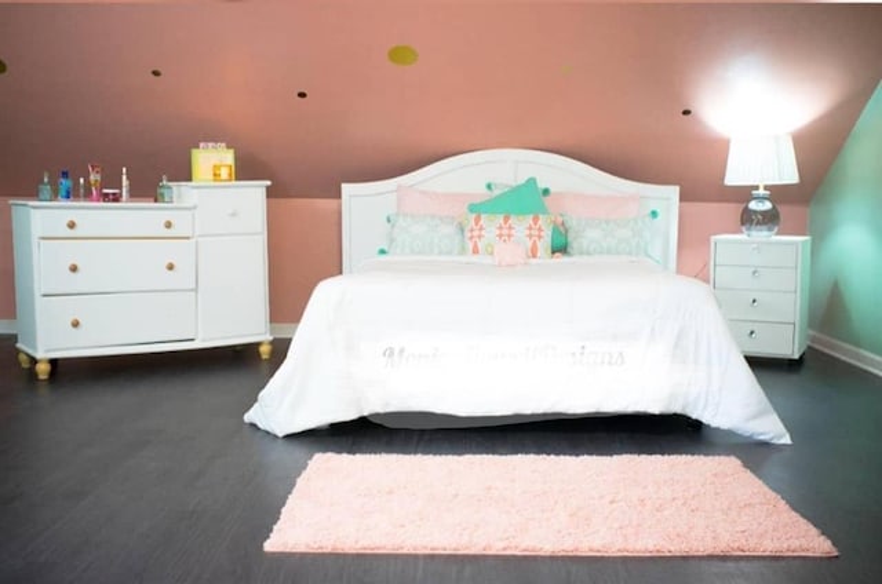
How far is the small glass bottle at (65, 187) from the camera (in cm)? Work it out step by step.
Endpoints: (65, 169), (64, 200)
Real size ≈ 15.7 cm
Size in the image = √((65 - 64)² + (200 - 169)²) = 31 px
Focal length ≈ 860 px
Distance = focal length · real size / size in the image = 860 · 15.7 / 31 = 435.5 cm
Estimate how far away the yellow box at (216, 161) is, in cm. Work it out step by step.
Endpoints: (190, 165), (235, 165)
Real size ≈ 24.1 cm
Size in the image = 235 - 190 = 45 px
Distance = focal length · real size / size in the image = 860 · 24.1 / 45 = 460.6 cm
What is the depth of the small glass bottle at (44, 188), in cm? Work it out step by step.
Endpoints: (45, 171), (45, 201)
Real size ≈ 15.1 cm
Size in the image = 201 - 171 = 30 px
Distance = focal length · real size / size in the image = 860 · 15.1 / 30 = 432.9 cm
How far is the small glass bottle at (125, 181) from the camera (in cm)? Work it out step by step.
Endpoints: (125, 166), (125, 201)
Real size ≈ 18.6 cm
Size in the image = 201 - 166 = 35 px
Distance = focal length · real size / size in the image = 860 · 18.6 / 35 = 457.0 cm
